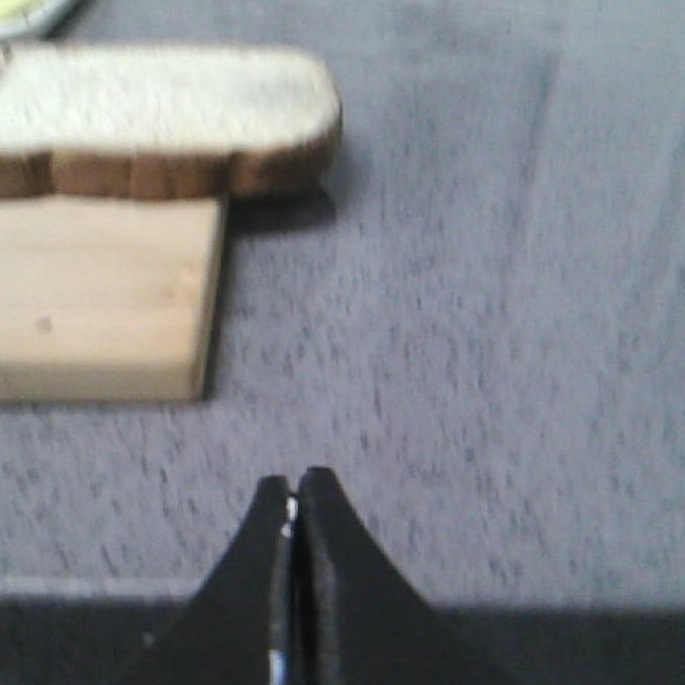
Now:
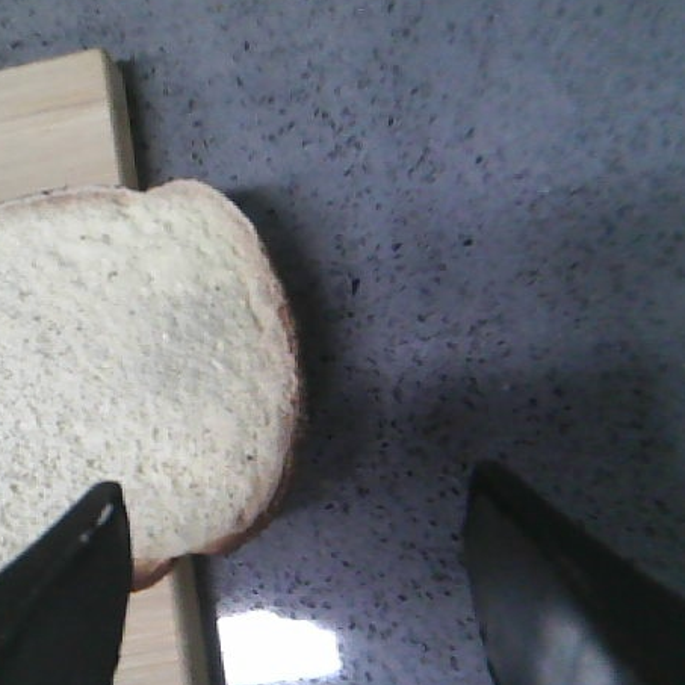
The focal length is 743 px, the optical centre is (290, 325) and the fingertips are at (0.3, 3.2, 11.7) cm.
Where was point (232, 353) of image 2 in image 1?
[297, 98]
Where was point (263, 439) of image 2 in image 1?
[309, 120]
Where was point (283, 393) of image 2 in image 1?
[328, 111]
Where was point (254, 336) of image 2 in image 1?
[313, 95]
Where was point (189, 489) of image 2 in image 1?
[253, 130]
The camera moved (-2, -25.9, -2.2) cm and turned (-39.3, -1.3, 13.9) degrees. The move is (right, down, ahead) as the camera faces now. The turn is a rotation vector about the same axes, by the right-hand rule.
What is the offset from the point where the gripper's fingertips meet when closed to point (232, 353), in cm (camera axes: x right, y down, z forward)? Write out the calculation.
Same point in image 1: (297, 98)
Lens distortion: small
Corrected for the turn = (297, 98) rotated by (39.3, 1.3, -13.9) degrees = (137, -771)
Parallax in y = -771 − 353 = -1124 px
Pixels from centre = -771 − 325 = -1096 px
Depth = (focal length × move down − pixels from centre × move ahead) ÷ parallax = (743 × (-25.9) − (-1096) × (-2.2)) ÷ (-1124) = (-19243.7 − 2411.2) ÷ (-1124) = -21654.9 ÷ (-1124) = 19.3 cm
Right of the camera = (x − centre x) × depth ÷ focal length = (232 − 290) × 19.3 ÷ 743 = -1.5 cm
Down from the camera = (y − centre y) × depth ÷ focal length = (353 − 325) × 19.3 ÷ 743 = 0.7 cm
From the fingertips = (right, down, depth) − fingertips = (-1.5, 0.7, 19.3) − (0.3, 3.2, 11.7) = (-1.8, -2.5, 7.6) cm
Is that point where the fingertips would close? no
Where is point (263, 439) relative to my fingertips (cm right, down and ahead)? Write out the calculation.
Same point in image 1: (309, 120)
Lens distortion: small
Corrected for the turn = (309, 120) rotated by (39.3, 1.3, -13.9) degrees = (170, -717)
Parallax in y = -717 − 439 = -1156 px
Pixels from centre = -717 − 325 = -1042 px
Depth = (focal length × move down − pixels from centre × move ahead) ÷ parallax = (743 × (-25.9) − (-1042) × (-2.2)) ÷ (-1156) = (-19243.7 − 2292.4) ÷ (-1156) = -21536.1 ÷ (-1156) = 18.6 cm
Right of the camera = (x − centre x) × depth ÷ focal length = (263 − 290) × 18.6 ÷ 743 = -0.7 cm
Down from the camera = (y − centre y) × depth ÷ focal length = (439 − 325) × 18.6 ÷ 743 = 2.9 cm
From the fingertips = (right, down, depth) − fingertips = (-0.7, 2.9, 18.6) − (0.3, 3.2, 11.7) = (-1.0, -0.3, 6.9) cm
Is that point where the fingertips would close? no
